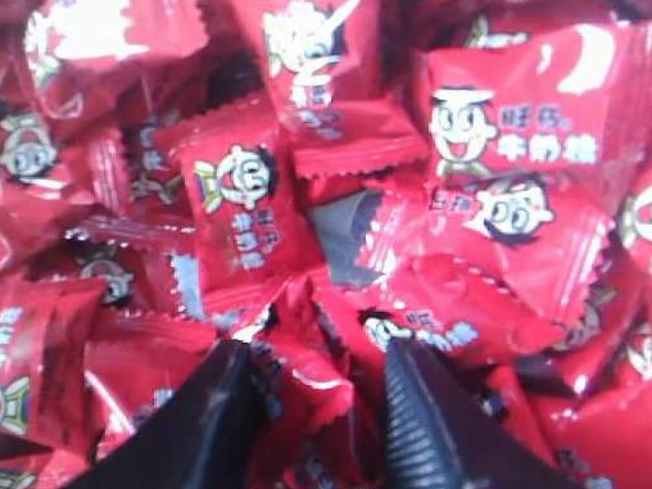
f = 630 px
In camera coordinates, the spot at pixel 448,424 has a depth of 8.7 cm.
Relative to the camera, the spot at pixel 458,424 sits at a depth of 8.7 cm.
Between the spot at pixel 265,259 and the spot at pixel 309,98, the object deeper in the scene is the spot at pixel 265,259.
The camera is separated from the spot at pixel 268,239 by 12.8 cm.
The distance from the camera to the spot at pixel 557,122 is 9.6 cm.
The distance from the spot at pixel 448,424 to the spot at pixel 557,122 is 4.7 cm.
